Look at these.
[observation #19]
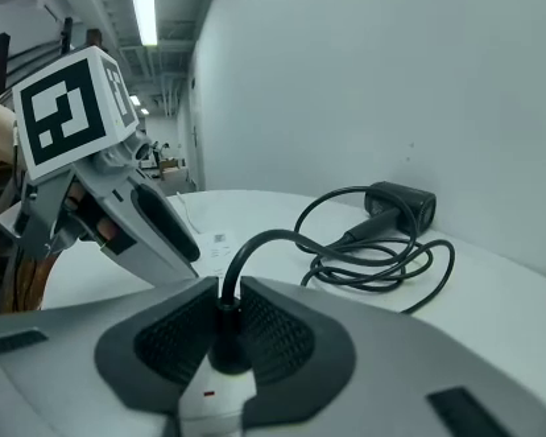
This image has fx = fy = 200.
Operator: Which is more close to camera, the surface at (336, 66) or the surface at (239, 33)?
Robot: surface at (336, 66)
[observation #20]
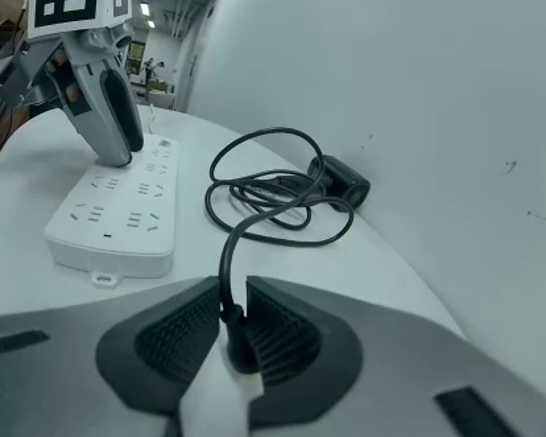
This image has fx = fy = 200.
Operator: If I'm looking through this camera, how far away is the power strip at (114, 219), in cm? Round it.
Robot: 11
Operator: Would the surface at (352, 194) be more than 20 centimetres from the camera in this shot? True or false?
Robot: True
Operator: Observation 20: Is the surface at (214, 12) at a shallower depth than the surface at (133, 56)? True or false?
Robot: True
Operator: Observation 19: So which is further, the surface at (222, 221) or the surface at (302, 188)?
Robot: surface at (302, 188)
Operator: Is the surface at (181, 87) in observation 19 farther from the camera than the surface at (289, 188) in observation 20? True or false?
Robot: True
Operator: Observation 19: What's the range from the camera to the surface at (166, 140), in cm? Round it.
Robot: 428
